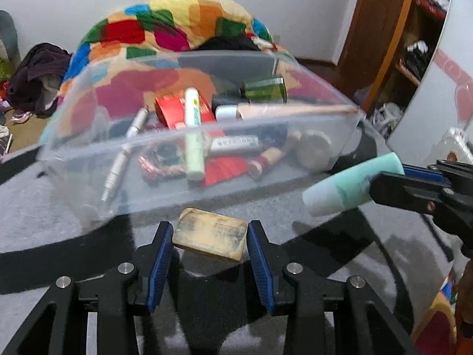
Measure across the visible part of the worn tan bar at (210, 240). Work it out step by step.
Physical span ≈ 2.4 cm
Edges: (207, 255), (216, 213)
Apparent span = √((216 − 207)² + (255 − 213)²) = 43 px
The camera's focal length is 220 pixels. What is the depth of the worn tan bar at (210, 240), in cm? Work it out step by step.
Distance from the camera = focal length × physical span / apparent span = 220 × 2.4 / 43 = 12.3 cm
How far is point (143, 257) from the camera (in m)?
0.085
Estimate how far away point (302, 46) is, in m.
1.807
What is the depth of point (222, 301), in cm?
12.1
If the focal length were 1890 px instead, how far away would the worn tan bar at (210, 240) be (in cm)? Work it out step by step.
Distance from the camera = focal length × physical span / apparent span = 1890 × 2.4 / 43 = 105.5 cm
